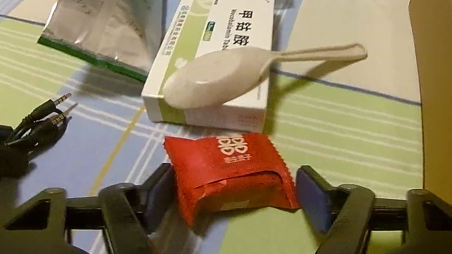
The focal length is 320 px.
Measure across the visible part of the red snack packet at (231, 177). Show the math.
True size ≈ 3.7 cm
Opposite edges: (225, 135), (236, 210)
Apparent size = √((236 - 225)² + (210 - 135)²) = 76 px
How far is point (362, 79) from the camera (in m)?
0.218
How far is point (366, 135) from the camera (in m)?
0.187
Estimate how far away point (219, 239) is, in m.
0.145
